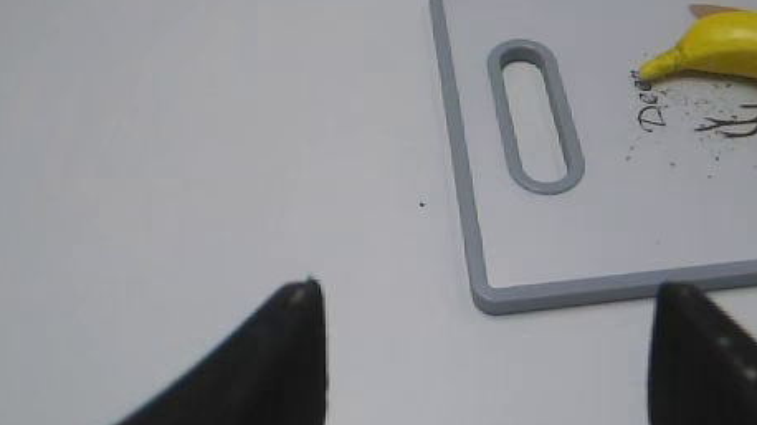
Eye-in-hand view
How far am I from the board at (x=486, y=250), measured at the fingertips?
(A) 5.6 cm
(B) 12.3 cm
(C) 2.6 cm
(D) 26.8 cm
D
